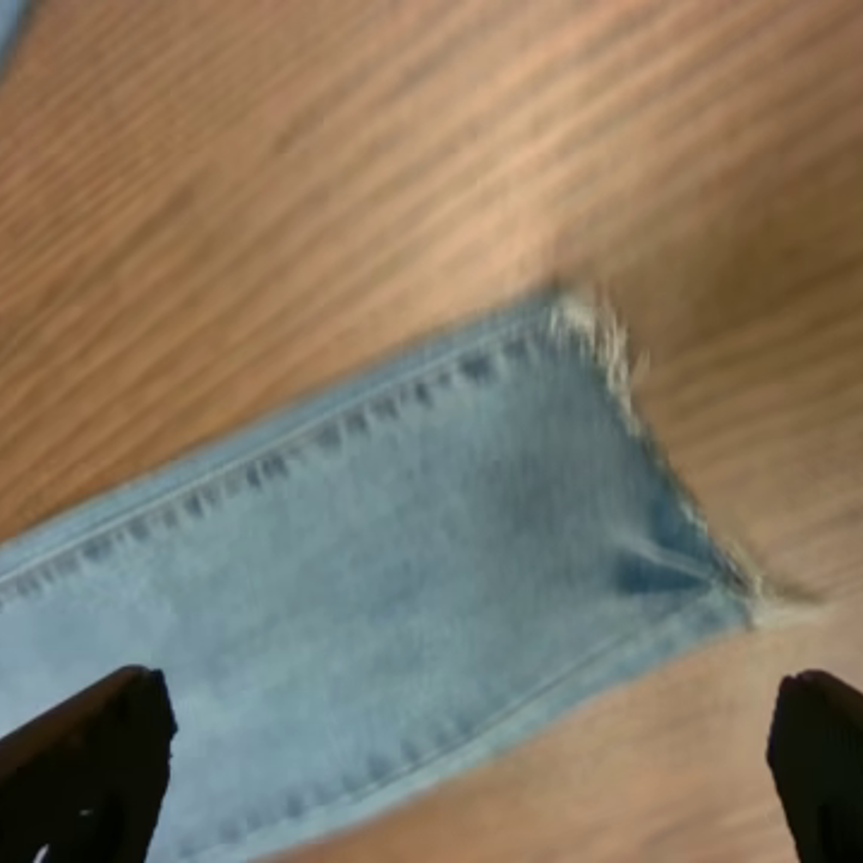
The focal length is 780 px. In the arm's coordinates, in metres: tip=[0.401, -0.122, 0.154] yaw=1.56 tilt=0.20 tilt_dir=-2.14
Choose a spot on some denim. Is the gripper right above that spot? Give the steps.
Denim: at (425, 559)
Spot straight below the gripper: (558, 379)
Offset right in the picture ≈ -0.043 m
Offset up in the picture ≈ -0.068 m
Picture right, in the arm's axes = (cos(yaw), sin(yaw)) = (cos(1.56), sin(1.56)) = (0.011, 1.000)
Picture up, in the arm's axes = (-sin(yaw), cos(yaw)) = (-1.000, 0.011)
Move = offset right * picture right + offset up * picture up = -0.043 * (0.011, 1.000) + (-0.068) * (-1.000, 0.011) = (0.068, -0.044) m
Target = tip + move = (0.401, -0.122) + (0.068, -0.044) = (0.469, -0.166) m
Length of the move = sqrt(0.068^2 + (-0.044)^2) = 0.081 m
Lined up (within 0.02 m)? 0.081 >= 0.02, so no
